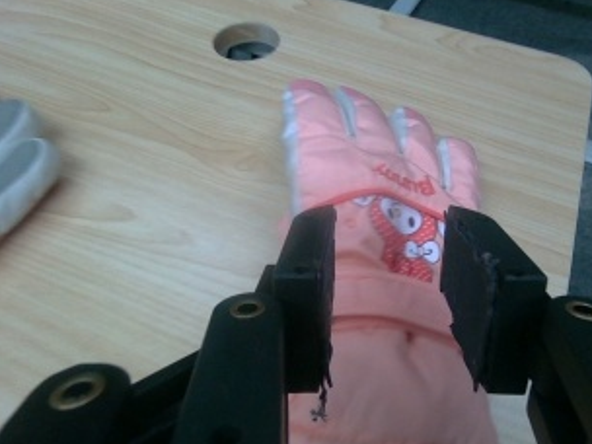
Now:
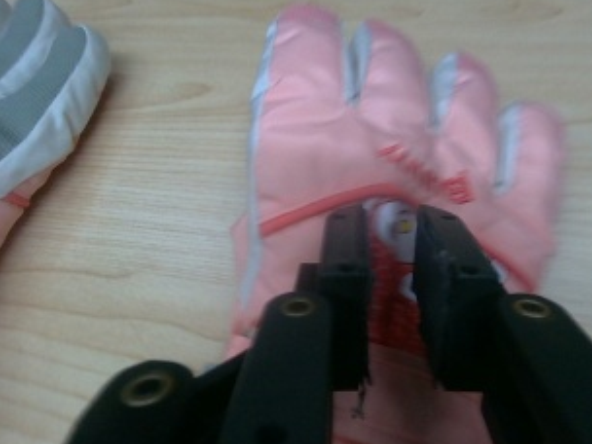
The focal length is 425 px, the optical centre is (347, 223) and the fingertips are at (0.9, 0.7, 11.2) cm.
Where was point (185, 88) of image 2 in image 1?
[114, 210]
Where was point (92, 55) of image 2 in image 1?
[38, 170]
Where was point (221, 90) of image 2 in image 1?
[142, 222]
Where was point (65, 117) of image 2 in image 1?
out of view
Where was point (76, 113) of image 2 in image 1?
[4, 218]
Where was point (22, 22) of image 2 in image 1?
out of view
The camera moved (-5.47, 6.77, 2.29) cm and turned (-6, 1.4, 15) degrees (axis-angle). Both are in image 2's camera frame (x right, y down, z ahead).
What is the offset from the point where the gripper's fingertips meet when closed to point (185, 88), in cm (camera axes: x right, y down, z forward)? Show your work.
In image 1: (114, 210)
Lens distortion: small
With the camera's turn undone = (114, 210) rotated by (6, -1.4, -15) degrees = (99, 229)
Shift in y = 229 - 88 = 141 px
Pixels from centre = 229 - 223 = 6 px
Depth = (focal length × move down - pixels from centre × move ahead) / shift = (425 × 6.77 - 6 × 2.29) / 141 = (2877.25 - 13.74) / 141 = 2863.51 / 141 = 20.3 cm
Right of the camera = (x - centre x) × depth / focal length = (185 - 347) × 20.3 / 425 = -7.7 cm
Down from the camera = (y - centre y) × depth / focal length = (88 - 223) × 20.3 / 425 = -6.4 cm
From the fingertips = (right, down, depth) - fingertips = (-7.7, -6.4, 20.3) - (0.9, 0.7, 11.2) = (-8.6, -7.1, 9.1) cm
Between the fingers? no
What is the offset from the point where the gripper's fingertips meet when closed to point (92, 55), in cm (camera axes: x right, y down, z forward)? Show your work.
In image 1: (38, 170)
Lens distortion: small
With the camera's turn undone = (38, 170) rotated by (6, -1.4, -15) degrees = (10, 209)
Shift in y = 209 - 55 = 154 px
Pixels from centre = 209 - 223 = -14 px
Depth = (focal length × move down - pixels from centre × move ahead) / shift = (425 × 6.77 - (-14) × 2.29) / 154 = (2877.25 - (-32.06)) / 154 = 2909.31 / 154 = 18.9 cm
Right of the camera ≈ -11.5 cm
Down from the camera ≈ -7.6 cm
From the fingertips = (right, down, depth) - fingertips = (-11.5, -7.6, 18.9) - (0.9, 0.7, 11.2) = (-12.4, -8.3, 7.7) cm
Between the fingers? no
